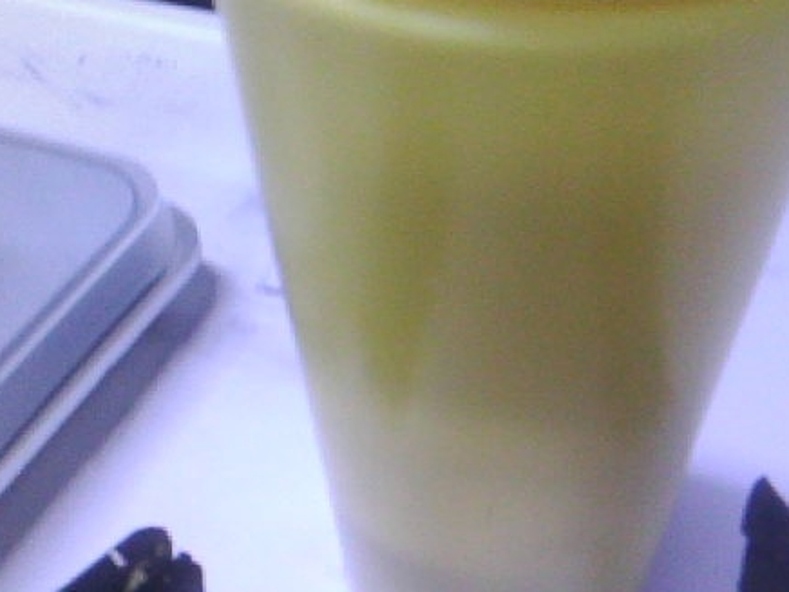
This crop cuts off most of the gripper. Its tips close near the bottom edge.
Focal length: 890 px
The separation between the fingertips and the scale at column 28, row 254 measures 6 inches.
As shown by the wrist cam, the gripper reaches the cup in aim by moving up.
